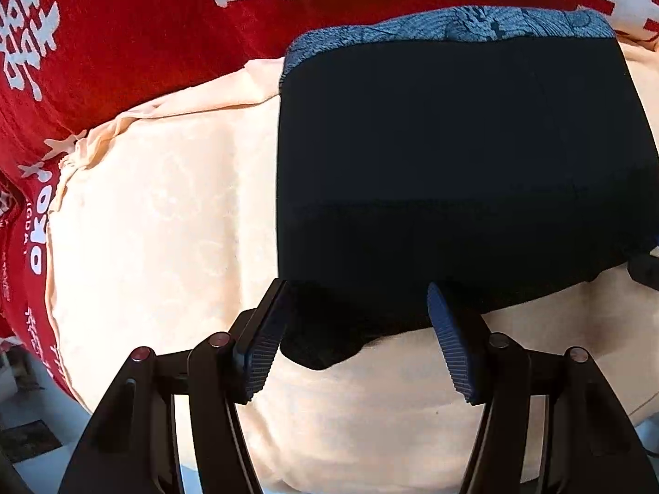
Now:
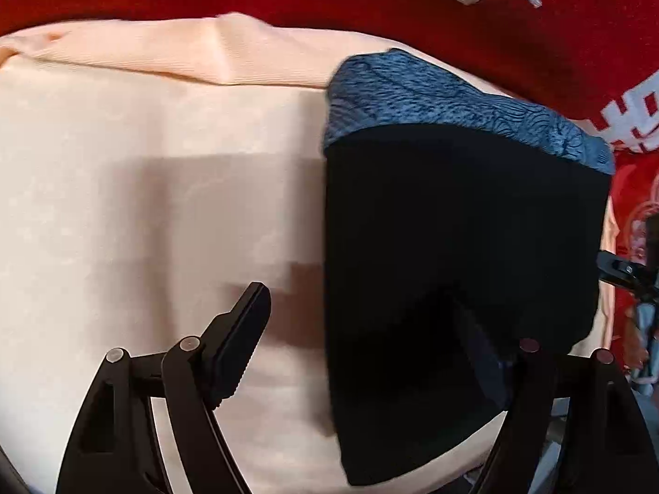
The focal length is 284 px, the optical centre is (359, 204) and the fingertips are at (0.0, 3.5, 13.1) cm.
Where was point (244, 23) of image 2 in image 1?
[257, 63]
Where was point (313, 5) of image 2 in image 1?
[284, 37]
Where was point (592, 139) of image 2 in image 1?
[550, 11]
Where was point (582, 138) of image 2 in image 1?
[526, 14]
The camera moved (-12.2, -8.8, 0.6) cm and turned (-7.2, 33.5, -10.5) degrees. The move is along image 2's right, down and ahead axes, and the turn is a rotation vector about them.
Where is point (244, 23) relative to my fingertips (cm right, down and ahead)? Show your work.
In image 1: (257, 63)
Lens distortion: large, but it mostly cancels out here
With the camera's turn undone = (257, 63) rotated by (7.2, -33.5, 10.5) degrees = (11, -132)
Parallax in x = 11 - 244 = -233 px
Pixels from centre = 11 - 359 = -348 px
Depth = (focal length · move right - pixels from centre · move ahead) / parallax = (284 · (-12.2) - (-348) · 0.6) / (-233) = (-3464.8 - (-208.8)) / (-233) = -3256 / (-233) = 14.0 cm
Right of the camera ≈ -7.2 cm
Down from the camera ≈ -11.3 cm
Offset = (right, down, depth) - fingertips = (-7.2, -11.3, 14.0) - (0.0, 3.5, 13.1) = (-7.2, -14.8, 0.9) cm
Is that point where the fingertips would close? no
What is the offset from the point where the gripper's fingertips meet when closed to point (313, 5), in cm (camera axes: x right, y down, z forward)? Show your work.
In image 1: (284, 37)
Lens distortion: large, but it mostly cancels out here
With the camera's turn undone = (284, 37) rotated by (7.2, -33.5, 10.5) degrees = (80, -141)
Parallax in x = 80 - 313 = -233 px
Pixels from centre = 80 - 359 = -279 px
Depth = (focal length · move right - pixels from centre · move ahead) / parallax = (284 · (-12.2) - (-279) · 0.6) / (-233) = (-3464.8 - (-167.4)) / (-233) = -3297.4 / (-233) = 14.2 cm
Right of the camera ≈ -2.8 cm
Down from the camera ≈ -12.3 cm
Offset = (right, down, depth) - fingertips = (-2.8, -12.3, 14.2) - (0.0, 3.5, 13.1) = (-2.8, -15.8, 1.1) cm
Is that point where the fingertips would close? no
